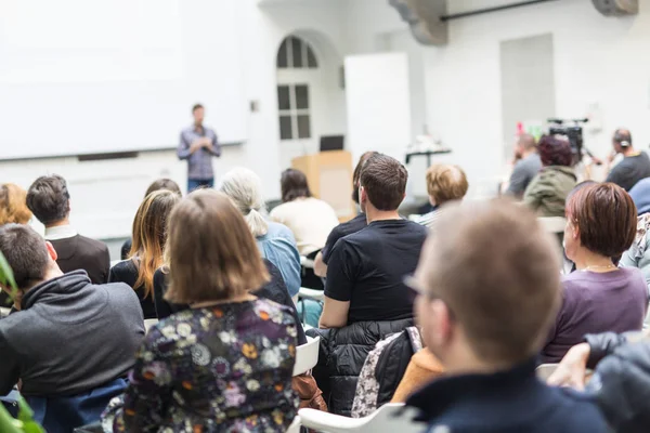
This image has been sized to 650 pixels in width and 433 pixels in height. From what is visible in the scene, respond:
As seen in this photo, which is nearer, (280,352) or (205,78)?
(280,352)

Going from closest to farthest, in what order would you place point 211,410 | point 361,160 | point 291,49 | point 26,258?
1. point 211,410
2. point 26,258
3. point 361,160
4. point 291,49

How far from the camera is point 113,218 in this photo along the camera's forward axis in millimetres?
10477

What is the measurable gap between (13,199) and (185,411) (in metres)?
3.07

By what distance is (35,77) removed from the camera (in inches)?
382

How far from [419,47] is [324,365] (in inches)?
377

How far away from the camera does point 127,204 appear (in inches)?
419

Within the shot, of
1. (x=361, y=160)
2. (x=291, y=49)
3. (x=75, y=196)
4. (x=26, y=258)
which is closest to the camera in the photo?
(x=26, y=258)

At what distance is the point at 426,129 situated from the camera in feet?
38.6

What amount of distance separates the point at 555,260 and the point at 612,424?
1.17ft

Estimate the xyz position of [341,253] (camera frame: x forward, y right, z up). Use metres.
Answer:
(3.01, 0.06, -0.13)

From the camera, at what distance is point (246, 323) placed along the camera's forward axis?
6.24 feet

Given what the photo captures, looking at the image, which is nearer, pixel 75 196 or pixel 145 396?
pixel 145 396

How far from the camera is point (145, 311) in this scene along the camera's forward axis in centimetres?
341

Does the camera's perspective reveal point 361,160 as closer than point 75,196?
Yes

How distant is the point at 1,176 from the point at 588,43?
665cm

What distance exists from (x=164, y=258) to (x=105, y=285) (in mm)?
384

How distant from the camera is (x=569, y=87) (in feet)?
31.5

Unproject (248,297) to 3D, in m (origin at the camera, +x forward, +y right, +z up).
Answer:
(1.97, -0.17, -0.18)

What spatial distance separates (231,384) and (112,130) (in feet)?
28.9

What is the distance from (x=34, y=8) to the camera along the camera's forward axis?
9.69 metres

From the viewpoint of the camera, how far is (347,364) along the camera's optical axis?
2.95 metres

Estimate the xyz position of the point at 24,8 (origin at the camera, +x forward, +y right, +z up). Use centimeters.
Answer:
(963, -334, 232)
